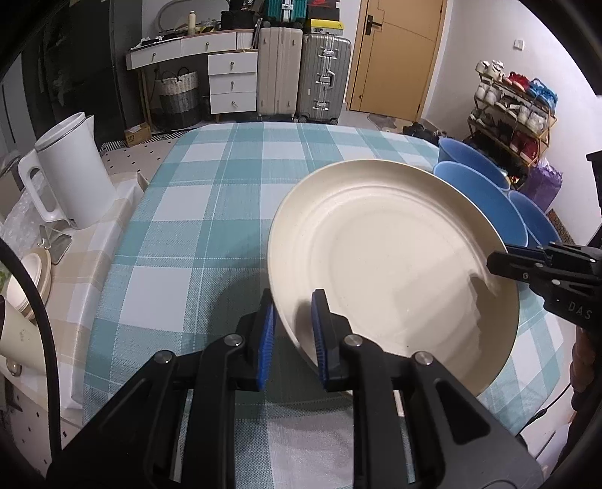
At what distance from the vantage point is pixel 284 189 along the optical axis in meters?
0.38

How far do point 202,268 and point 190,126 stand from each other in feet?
6.89

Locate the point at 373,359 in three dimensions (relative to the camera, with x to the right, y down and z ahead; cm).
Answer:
(2.7, 4.2, 6.6)

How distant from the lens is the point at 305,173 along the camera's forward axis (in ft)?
1.37

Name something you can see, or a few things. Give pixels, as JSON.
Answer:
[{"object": "white kettle", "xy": [71, 169]}]

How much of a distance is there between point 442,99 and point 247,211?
326.8 centimetres

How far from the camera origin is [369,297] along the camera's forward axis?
16.5 centimetres

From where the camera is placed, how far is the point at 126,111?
1483 mm

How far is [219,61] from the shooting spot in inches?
55.84

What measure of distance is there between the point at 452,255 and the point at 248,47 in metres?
1.96

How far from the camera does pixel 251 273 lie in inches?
10.48

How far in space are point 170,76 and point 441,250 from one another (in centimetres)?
240.9

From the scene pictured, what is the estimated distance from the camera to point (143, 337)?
194 millimetres

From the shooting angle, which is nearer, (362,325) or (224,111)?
(362,325)

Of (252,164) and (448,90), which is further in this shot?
(448,90)

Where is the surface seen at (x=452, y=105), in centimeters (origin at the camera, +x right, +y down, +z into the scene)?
(197.2, -161.6, 199.4)

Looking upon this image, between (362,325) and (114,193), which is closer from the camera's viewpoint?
(362,325)

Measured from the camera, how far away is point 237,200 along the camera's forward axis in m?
0.35
